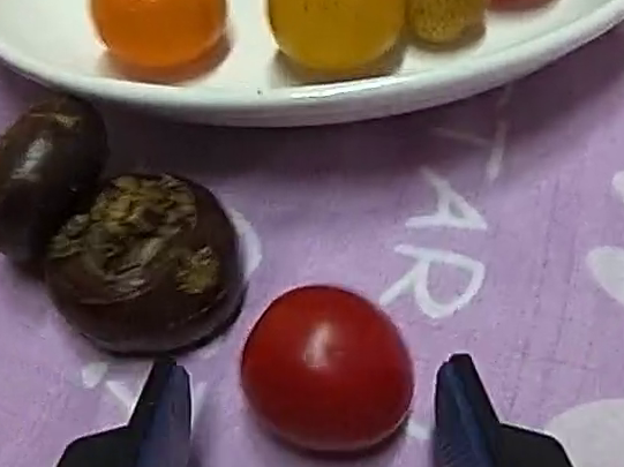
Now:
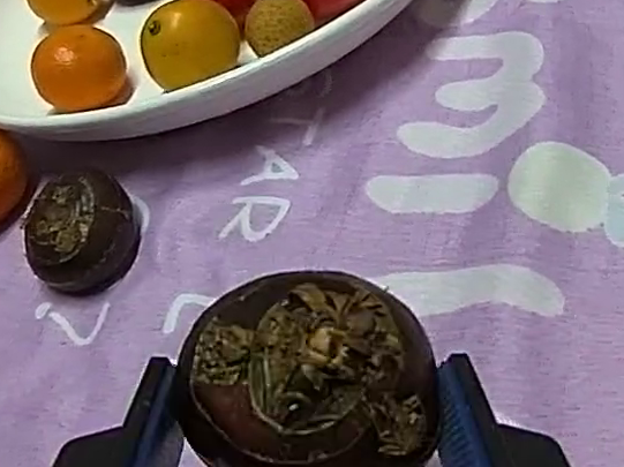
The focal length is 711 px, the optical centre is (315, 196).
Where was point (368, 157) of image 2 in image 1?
[581, 212]
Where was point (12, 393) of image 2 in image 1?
out of view
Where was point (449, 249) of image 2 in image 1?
out of view
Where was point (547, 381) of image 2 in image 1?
out of view
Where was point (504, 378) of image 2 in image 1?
out of view
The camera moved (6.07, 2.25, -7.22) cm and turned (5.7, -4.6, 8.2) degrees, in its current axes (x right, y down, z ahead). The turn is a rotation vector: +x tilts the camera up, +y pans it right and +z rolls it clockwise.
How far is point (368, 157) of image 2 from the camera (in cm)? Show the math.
In image 1: (581, 212)
Lens distortion: too large to triangulate
Depth ~ 22.8 cm
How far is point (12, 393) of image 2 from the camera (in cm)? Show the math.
In image 1: out of view, so can't triangulate
Depth ~ 20.1 cm
